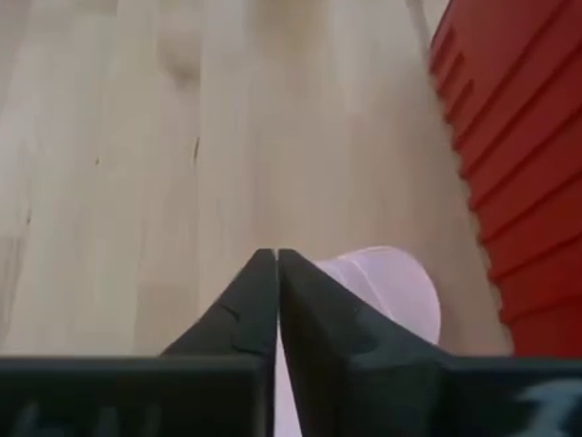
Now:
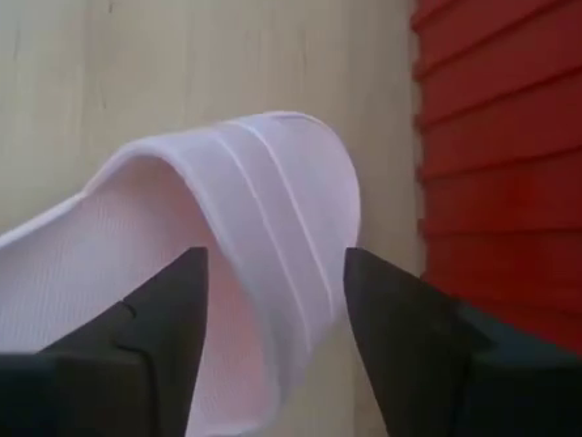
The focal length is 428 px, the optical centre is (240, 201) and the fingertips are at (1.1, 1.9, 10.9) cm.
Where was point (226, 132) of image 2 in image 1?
[337, 263]
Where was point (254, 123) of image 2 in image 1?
[353, 257]
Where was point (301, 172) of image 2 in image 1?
[382, 281]
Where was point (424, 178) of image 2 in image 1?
[495, 278]
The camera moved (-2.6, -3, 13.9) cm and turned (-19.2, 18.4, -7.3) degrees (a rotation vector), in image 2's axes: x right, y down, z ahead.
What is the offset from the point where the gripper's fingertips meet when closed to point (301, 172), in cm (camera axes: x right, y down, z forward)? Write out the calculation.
In image 1: (382, 281)
Lens distortion: small
With the camera's turn undone = (382, 281) rotated by (19.2, -18.4, 7.3) degrees = (237, 143)
Parallax in x = 237 - 301 = -64 px
Pixels from centre = 237 - 240 = -3 px
Depth = (focal length * move right - pixels from centre * move ahead) / parallax = (428 * (-2.6) - (-3) * 13.9) / (-64) = (-1112.8 - (-41.7)) / (-64) = -1071.1 / (-64) = 16.7 cm
Right of the camera = (x - centre x) * depth / focal length = (301 - 240) * 16.7 / 428 = 2.4 cm
Down from the camera = (y - centre y) * depth / focal length = (172 - 201) * 16.7 / 428 = -1.1 cm
From the fingertips = (right, down, depth) - fingertips = (2.4, -1.1, 16.7) - (1.1, 1.9, 10.9) = (1.3, -3.0, 5.8) cm
Would closing now pinch that exact spot? no
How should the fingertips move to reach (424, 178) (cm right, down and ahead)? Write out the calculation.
In image 1: (495, 278)
Lens distortion: small
With the camera's turn undone = (495, 278) rotated by (19.2, -18.4, 7.3) degrees = (330, 152)
Parallax in x = 330 - 424 = -94 px
Pixels from centre = 330 - 240 = 90 px
Depth = (focal length * move right - pixels from centre * move ahead) / parallax = (428 * (-2.6) - 90 * 13.9) / (-94) = (-1112.8 - 1251) / (-94) = -2363.8 / (-94) = 25.1 cm
Right of the camera = (x - centre x) * depth / focal length = (424 - 240) * 25.1 / 428 = 10.8 cm
Down from the camera = (y - centre y) * depth / focal length = (178 - 201) * 25.1 / 428 = -1.3 cm
From the fingertips = (right, down, depth) - fingertips = (10.8, -1.3, 25.1) - (1.1, 1.9, 10.9) = (9.7, -3.2, 14.2) cm
Would closing now pinch that exact spot? no
